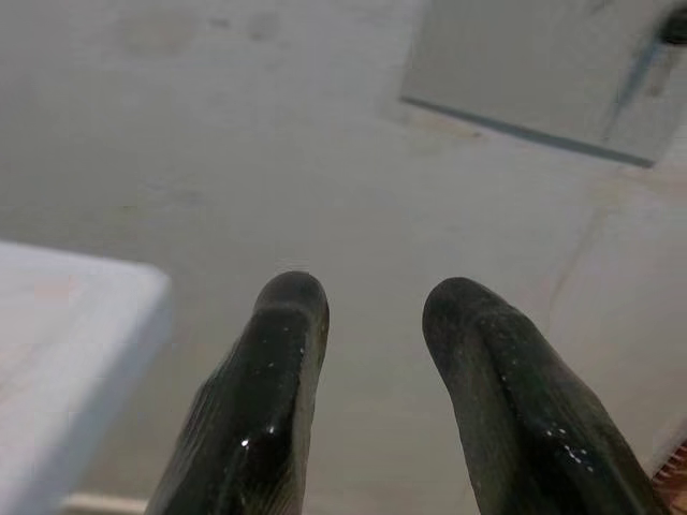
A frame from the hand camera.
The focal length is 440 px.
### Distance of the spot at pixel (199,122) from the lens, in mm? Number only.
485

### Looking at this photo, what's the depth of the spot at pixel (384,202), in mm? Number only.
534

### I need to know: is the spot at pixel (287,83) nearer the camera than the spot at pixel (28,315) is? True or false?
false

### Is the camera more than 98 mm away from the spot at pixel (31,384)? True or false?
true

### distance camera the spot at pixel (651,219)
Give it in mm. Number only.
561

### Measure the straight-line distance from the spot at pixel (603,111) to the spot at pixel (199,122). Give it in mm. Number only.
444

